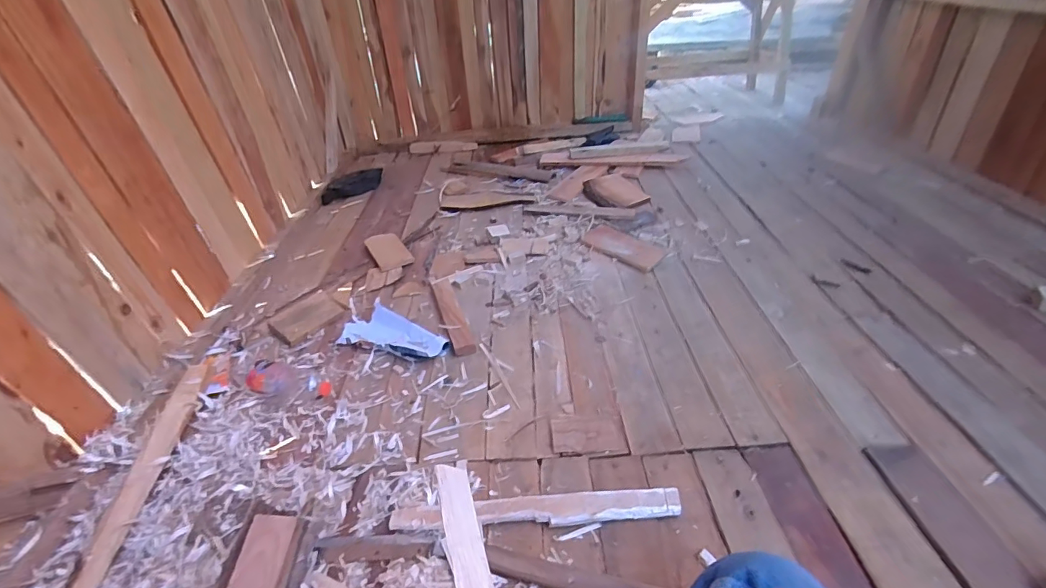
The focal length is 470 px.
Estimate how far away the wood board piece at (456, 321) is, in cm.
115.1
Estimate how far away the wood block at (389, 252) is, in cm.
140.3
